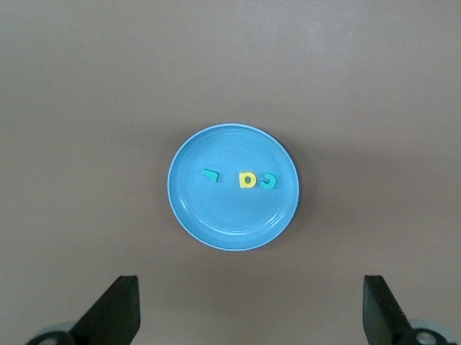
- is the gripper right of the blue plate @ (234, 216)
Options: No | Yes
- Yes
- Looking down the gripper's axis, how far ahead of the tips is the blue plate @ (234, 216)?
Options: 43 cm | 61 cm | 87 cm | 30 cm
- 43 cm
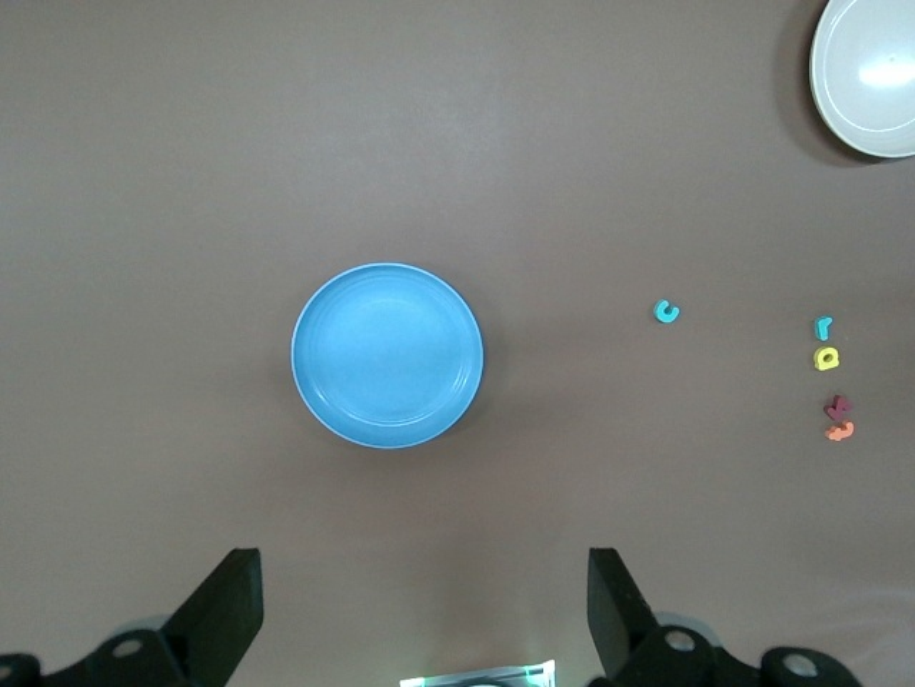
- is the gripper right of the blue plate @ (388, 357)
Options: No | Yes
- Yes
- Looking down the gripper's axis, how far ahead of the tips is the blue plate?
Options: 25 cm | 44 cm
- 44 cm
